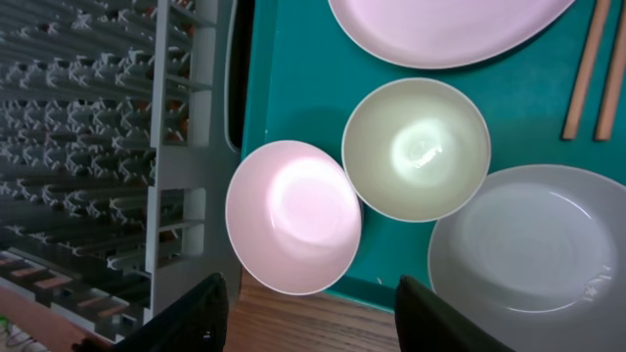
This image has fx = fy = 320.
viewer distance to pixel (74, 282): 34.2 centimetres
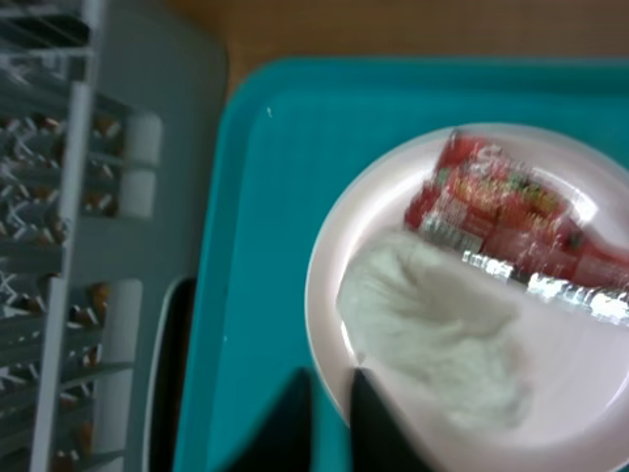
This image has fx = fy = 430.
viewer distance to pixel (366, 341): 25.0 centimetres
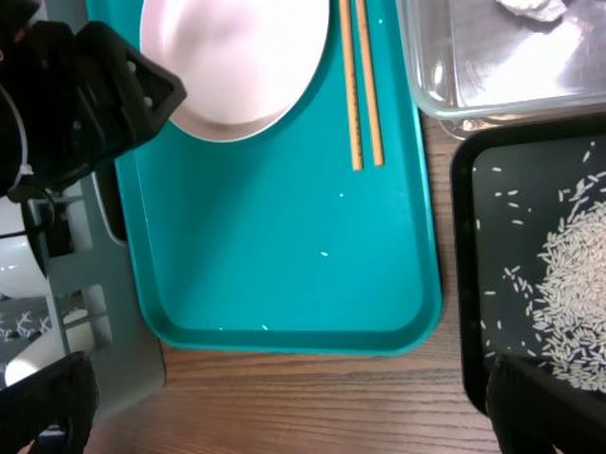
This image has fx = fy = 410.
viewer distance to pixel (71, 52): 19.8 centimetres
